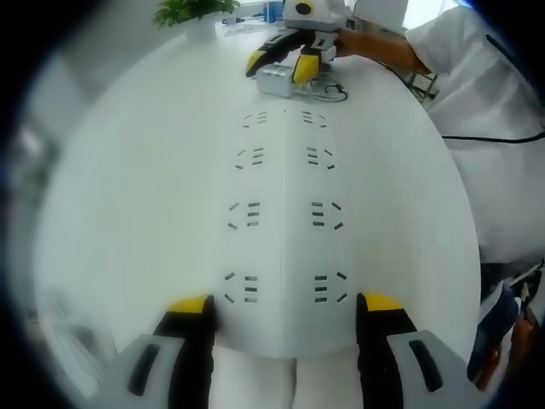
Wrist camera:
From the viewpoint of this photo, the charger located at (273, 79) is 17.0 centimeters away.
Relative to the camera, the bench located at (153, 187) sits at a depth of 15.5 centimeters.
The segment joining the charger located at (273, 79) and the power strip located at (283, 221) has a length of 17.6 centimeters.
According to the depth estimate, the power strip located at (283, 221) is 10.0 centimeters from the camera.
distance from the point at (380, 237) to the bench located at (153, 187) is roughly 22.4 centimeters
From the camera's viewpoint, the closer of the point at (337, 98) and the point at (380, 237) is the point at (380, 237).
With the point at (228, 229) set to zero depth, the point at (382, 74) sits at 14.8 centimeters.
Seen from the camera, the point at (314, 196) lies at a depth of 10.7 centimeters.
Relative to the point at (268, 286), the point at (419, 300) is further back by 2.1 centimeters.
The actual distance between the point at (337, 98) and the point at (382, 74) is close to 21.6 centimeters.
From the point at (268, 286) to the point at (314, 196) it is 5.7 centimeters.
